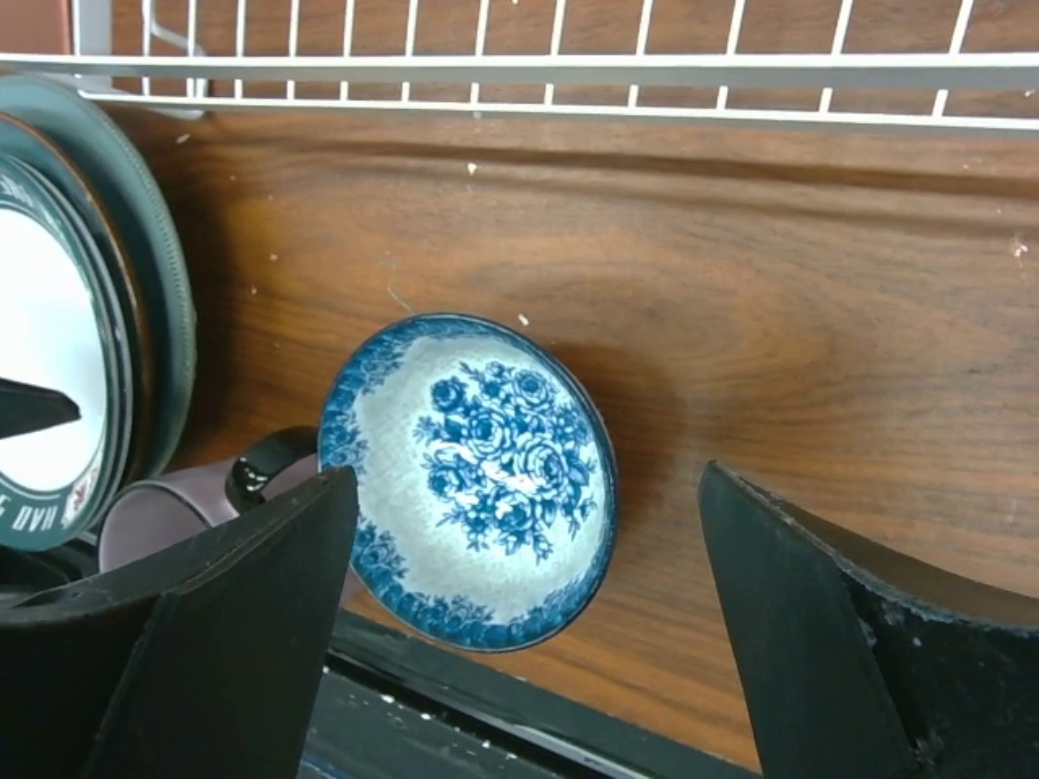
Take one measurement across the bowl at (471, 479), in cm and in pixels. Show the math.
Real size ≈ 11.7 cm
Edges: (421, 315), (525, 648)
Apparent size = sqrt((525 - 421)^2 + (648 - 315)^2) = 349 px
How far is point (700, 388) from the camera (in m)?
0.232
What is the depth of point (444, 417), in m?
0.255
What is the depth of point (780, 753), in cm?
10.0
